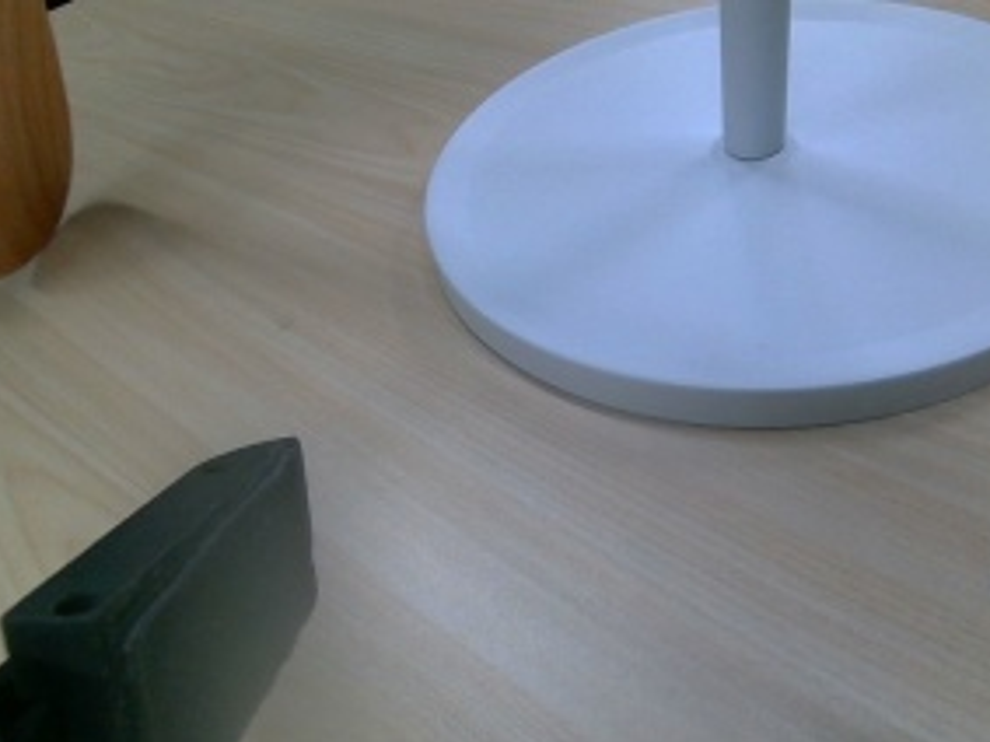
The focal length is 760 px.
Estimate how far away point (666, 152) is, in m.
0.239
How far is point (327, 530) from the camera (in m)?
0.176
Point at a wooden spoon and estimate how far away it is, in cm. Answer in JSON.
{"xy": [8, 127], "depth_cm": 23.2}
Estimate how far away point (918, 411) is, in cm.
17.2
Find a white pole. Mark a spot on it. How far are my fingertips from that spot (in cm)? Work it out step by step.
Where the fingertips would meet: pixel (646, 463), depth: about 11.2 cm
White pole: pixel (753, 106), depth: about 21.7 cm
Ahead = object depth - fingertip depth = 21.7 - 11.2 = 10.5 cm
Right of the fingertips: about 3.9 cm
Down from the fingertips: about -9.6 cm
Distance = sqrt(ahead^2 + right^2 + down^2) = sqrt(10.5^2 + 3.9^2 + (-9.6)^2) = 14.8 cm
